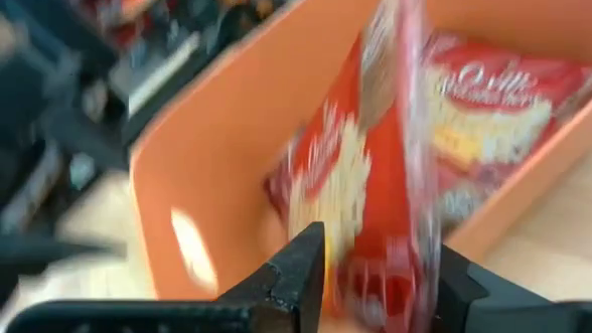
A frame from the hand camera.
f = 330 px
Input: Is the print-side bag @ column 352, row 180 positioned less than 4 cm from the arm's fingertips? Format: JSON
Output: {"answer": true}
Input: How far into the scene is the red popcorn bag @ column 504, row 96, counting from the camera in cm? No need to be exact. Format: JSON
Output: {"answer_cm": 20}
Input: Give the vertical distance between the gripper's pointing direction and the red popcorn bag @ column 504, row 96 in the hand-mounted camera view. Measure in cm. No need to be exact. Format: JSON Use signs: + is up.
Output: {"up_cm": 3}
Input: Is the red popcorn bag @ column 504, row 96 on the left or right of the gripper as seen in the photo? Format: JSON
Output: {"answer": "right"}
